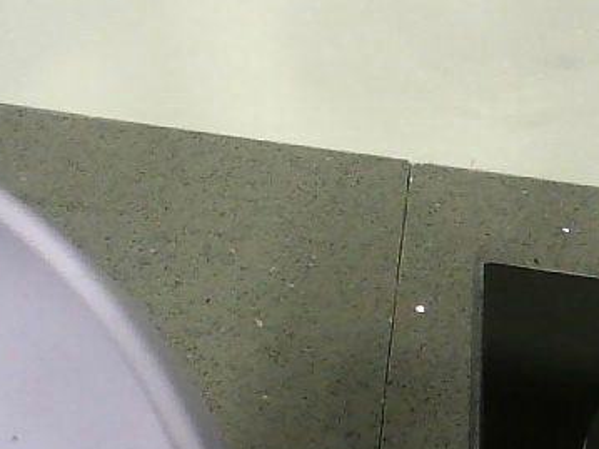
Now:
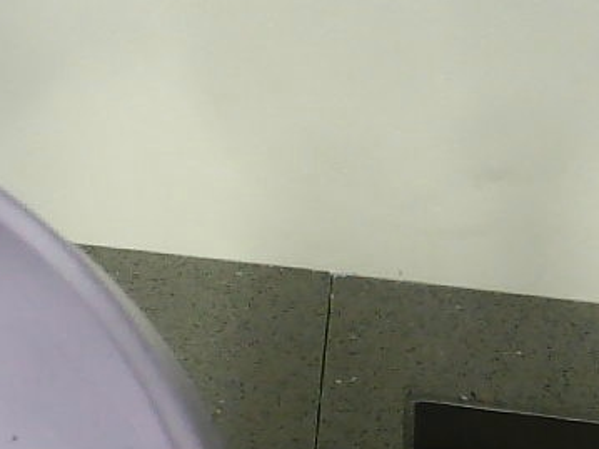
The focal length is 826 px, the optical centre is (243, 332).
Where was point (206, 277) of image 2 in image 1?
[298, 161]
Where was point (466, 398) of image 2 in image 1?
[529, 262]
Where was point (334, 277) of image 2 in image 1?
[412, 165]
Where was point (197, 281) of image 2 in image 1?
[291, 163]
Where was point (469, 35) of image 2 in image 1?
out of view
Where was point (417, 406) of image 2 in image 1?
[486, 267]
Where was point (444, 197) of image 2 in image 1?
[519, 85]
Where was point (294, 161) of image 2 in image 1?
[388, 47]
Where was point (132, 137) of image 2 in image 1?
[247, 23]
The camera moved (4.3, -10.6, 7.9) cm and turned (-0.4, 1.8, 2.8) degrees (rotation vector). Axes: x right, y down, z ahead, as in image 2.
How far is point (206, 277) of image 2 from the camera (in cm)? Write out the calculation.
In image 1: (298, 161)
Lens distortion: small
Without the rotation = (298, 161) rotated by (0.4, -1.8, -2.8) degrees = (263, 153)
Shift in y = 153 - 277 = -124 px
Pixels from centre = 153 - 332 = -179 px
Depth = (focal length × move down - pixels from centre × move ahead) / shift = (826 × (-10.6) - (-179) × 7.9) / (-124) = (-8755.6 - (-1414.1)) / (-124) = -7341.5 / (-124) = 59.2 cm
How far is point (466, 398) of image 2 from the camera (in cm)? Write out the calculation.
In image 1: (529, 262)
Lens distortion: small
Without the rotation = (529, 262) rotated by (0.4, -1.8, -2.8) degrees = (497, 244)
Shift in y = 244 - 398 = -154 px
Pixels from centre = 244 - 332 = -88 px
Depth = (focal length × move down - pixels from centre × move ahead) / shift = (826 × (-10.6) - (-88) × 7.9) / (-154) = (-8755.6 - (-695.2)) / (-154) = -8060.4 / (-154) = 52.3 cm
